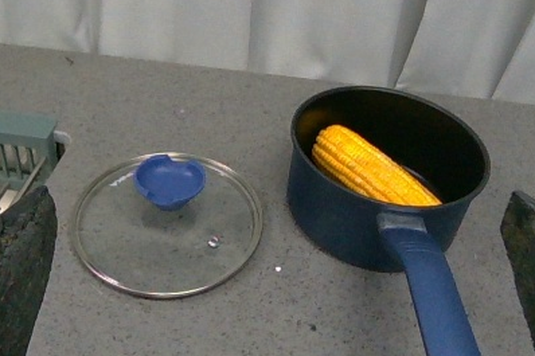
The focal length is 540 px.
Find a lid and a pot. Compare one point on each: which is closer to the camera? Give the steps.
Lid: at (167, 225), depth ~ 47.9 cm
Pot: at (377, 235), depth ~ 41.6 cm
Compare the depths: 41.6 < 47.9
Answer: pot
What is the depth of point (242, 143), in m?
0.59
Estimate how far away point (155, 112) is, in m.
0.63
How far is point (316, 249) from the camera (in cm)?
46.6
